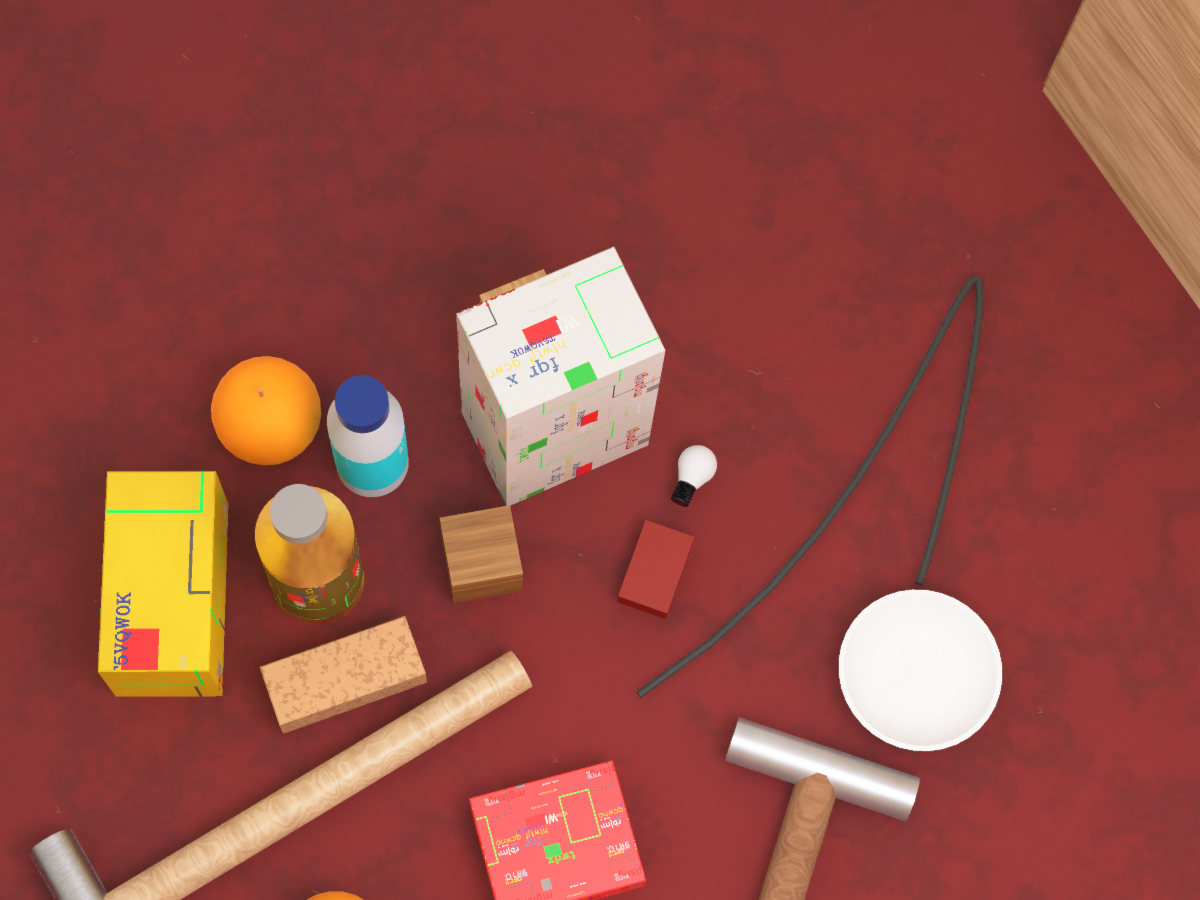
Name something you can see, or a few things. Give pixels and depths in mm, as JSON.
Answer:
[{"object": "box", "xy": [559, 375], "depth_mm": 1385}, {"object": "block", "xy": [655, 569], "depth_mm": 1524}]

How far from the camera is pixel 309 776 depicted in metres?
1.475

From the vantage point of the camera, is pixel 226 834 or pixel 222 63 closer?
pixel 226 834

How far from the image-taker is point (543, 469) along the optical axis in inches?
59.28

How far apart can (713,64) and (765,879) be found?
1.698 ft

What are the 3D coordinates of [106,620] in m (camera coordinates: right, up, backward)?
(-0.277, -0.096, -1.447)

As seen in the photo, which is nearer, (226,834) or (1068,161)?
(226,834)

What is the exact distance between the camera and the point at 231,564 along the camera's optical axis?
1532mm

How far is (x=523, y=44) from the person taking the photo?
163.7 cm

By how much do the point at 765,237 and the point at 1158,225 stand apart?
24.2 centimetres

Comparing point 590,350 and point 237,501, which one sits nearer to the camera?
point 590,350

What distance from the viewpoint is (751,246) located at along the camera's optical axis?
1602mm

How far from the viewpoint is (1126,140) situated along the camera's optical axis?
1568mm

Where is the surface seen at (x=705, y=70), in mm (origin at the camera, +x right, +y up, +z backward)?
(67, 241, -1636)

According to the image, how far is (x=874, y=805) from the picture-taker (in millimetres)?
1484

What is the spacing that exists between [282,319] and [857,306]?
354 mm

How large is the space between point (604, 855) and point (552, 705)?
100 mm

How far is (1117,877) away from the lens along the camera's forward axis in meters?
1.497
